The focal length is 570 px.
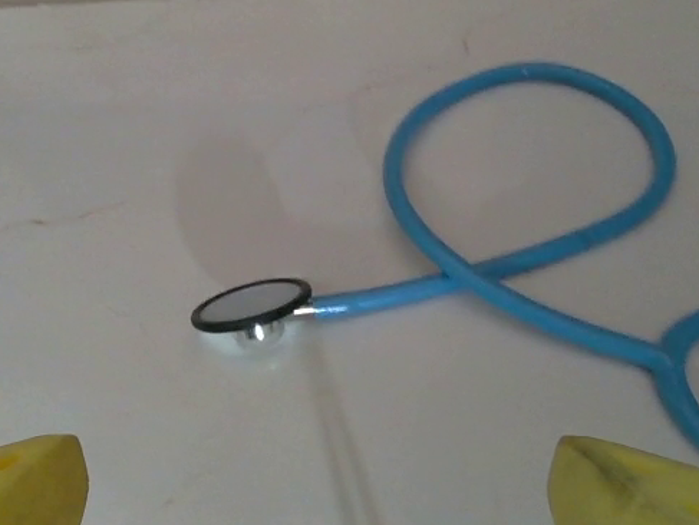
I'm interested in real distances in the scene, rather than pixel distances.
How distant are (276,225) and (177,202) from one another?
53mm

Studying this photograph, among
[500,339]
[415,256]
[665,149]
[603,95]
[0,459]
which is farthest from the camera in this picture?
[603,95]

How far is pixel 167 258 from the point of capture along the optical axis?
0.24 m

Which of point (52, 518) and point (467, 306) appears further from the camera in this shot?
point (467, 306)

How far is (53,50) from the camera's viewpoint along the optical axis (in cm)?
37.2

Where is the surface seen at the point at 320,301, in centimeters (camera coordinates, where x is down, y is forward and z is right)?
(1.5, 21.0, -1.1)

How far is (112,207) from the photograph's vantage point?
266 millimetres

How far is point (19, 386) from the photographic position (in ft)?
0.68

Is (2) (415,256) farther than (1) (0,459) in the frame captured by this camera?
Yes

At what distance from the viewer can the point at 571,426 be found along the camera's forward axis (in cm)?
18.4

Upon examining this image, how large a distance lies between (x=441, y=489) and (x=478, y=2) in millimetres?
302

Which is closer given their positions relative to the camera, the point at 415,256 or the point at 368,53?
the point at 415,256

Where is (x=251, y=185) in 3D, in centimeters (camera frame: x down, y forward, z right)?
(-3.7, 26.7, -4.7)

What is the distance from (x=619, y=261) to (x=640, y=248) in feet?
0.04

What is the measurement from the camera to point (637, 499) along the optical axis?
0.07 meters

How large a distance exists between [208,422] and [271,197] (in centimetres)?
11.1

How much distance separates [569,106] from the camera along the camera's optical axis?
286mm

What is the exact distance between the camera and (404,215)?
23.0 centimetres

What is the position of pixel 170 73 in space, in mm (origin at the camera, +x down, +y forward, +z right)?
(-116, 338, -110)

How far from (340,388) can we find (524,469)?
0.210 feet

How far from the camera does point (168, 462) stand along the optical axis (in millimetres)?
185

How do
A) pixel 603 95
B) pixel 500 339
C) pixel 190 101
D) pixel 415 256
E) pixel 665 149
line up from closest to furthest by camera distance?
1. pixel 500 339
2. pixel 415 256
3. pixel 665 149
4. pixel 603 95
5. pixel 190 101
